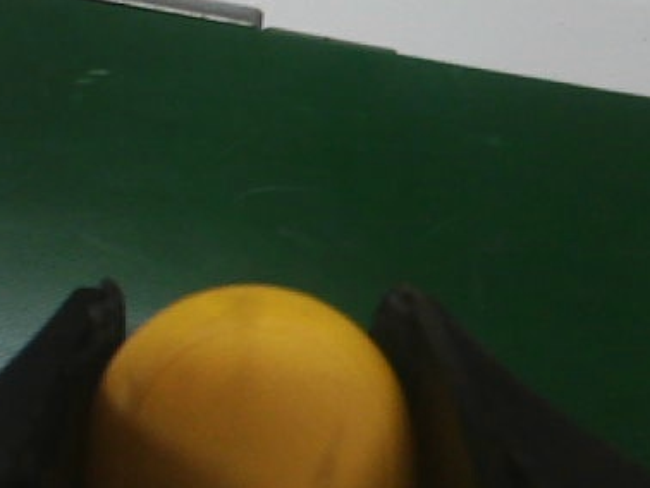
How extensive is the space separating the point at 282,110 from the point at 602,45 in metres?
0.156

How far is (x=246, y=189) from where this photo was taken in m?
0.179

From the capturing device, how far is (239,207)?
0.178 meters

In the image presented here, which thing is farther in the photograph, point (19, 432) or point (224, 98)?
point (224, 98)

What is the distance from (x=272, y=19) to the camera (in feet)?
0.874

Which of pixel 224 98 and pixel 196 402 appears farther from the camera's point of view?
pixel 224 98

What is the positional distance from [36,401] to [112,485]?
0.069ft

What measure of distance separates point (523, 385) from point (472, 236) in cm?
9.3

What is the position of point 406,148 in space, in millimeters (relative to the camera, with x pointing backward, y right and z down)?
(-190, 18, -21)

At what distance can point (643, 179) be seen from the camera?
20.2 cm

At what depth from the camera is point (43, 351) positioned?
101 mm

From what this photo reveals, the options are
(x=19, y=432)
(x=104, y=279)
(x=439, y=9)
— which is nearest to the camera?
(x=19, y=432)

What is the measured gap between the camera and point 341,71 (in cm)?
19.0

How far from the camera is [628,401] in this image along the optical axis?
0.189 m

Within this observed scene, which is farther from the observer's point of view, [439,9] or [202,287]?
[439,9]

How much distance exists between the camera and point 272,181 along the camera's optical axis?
181 millimetres

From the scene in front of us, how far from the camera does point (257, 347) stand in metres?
0.107

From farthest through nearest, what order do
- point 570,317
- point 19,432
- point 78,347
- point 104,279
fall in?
point 570,317, point 104,279, point 78,347, point 19,432

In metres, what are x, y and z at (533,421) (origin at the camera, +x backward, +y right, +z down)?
(-0.091, 0.021, 0.018)

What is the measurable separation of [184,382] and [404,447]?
0.029 m

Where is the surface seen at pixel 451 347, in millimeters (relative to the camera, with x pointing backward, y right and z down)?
(-106, 15, 12)
